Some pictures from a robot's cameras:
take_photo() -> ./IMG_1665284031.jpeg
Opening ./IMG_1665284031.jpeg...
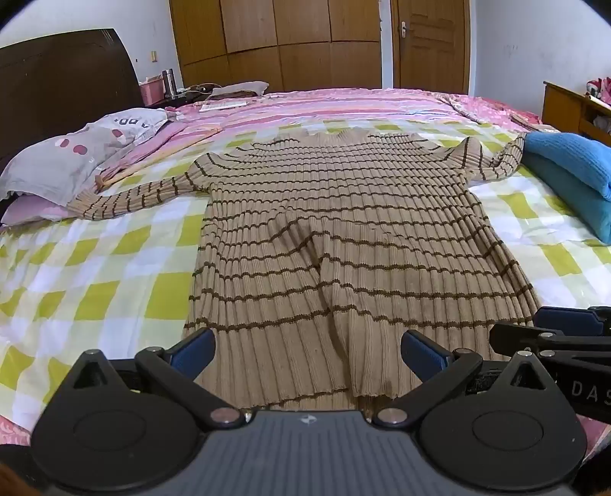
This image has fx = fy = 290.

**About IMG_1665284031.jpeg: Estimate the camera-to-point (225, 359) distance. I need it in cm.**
about 20.0 cm

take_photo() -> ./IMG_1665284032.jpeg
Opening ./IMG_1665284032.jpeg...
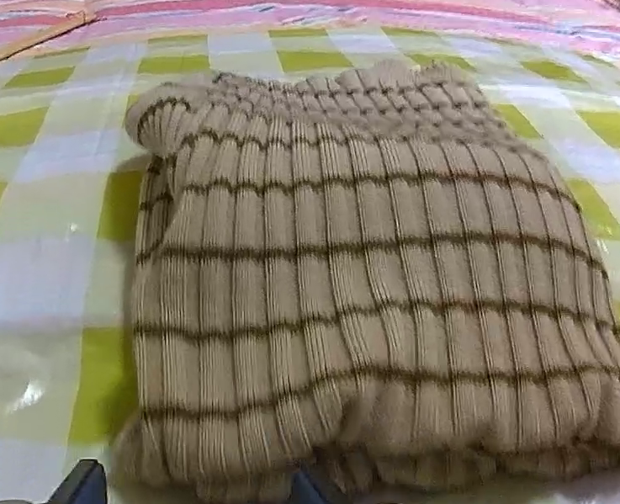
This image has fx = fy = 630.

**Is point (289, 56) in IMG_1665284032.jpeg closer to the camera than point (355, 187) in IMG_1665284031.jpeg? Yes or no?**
no

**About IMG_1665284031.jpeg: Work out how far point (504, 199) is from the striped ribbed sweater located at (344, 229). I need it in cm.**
about 27.1 cm

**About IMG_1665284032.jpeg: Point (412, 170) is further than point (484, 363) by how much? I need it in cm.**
about 4.2 cm

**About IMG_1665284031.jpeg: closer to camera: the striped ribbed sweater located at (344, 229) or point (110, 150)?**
the striped ribbed sweater located at (344, 229)

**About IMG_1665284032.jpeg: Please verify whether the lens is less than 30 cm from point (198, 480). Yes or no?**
yes

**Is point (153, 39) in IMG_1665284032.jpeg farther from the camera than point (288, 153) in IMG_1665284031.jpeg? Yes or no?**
yes

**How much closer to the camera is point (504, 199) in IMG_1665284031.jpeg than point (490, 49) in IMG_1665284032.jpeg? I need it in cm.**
23.8 cm

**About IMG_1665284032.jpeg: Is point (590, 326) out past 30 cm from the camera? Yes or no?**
no

